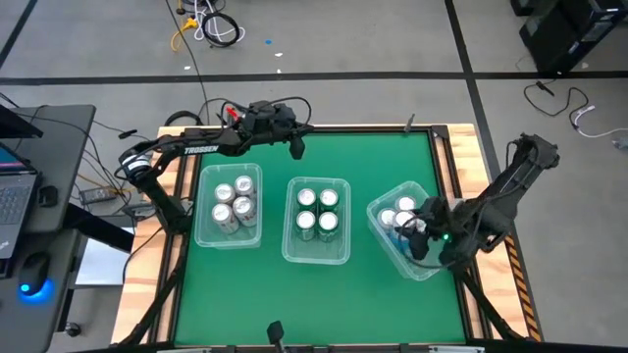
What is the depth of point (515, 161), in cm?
78.3
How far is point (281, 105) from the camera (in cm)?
88.1
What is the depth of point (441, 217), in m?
0.728
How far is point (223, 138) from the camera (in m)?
0.813
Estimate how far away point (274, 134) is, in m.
0.890
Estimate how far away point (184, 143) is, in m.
0.732
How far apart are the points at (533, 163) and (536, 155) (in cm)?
2.1
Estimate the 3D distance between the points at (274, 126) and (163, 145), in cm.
30.4
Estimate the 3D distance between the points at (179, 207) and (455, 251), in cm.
73.5
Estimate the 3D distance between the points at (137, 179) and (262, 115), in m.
0.327
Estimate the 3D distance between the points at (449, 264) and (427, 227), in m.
0.119
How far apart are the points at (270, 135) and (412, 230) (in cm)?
45.8
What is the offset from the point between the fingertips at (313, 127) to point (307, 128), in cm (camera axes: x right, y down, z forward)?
-1.8, 0.7, -2.4
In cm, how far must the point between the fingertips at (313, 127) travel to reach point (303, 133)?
4.1
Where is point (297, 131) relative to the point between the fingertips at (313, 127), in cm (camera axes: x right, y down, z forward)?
-4.6, 2.0, -5.8
